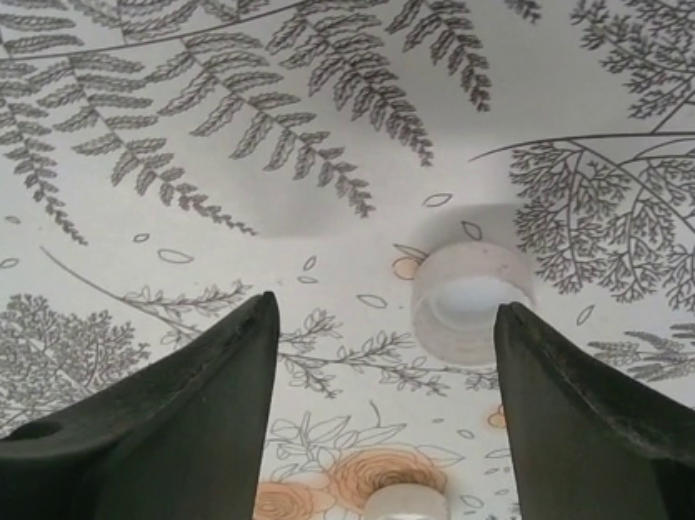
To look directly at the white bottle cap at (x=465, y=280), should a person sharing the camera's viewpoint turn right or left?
Right.

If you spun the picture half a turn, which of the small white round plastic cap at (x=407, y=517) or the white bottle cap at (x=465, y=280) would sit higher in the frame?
The small white round plastic cap.

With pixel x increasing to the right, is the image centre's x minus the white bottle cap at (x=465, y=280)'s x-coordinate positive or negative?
Negative.

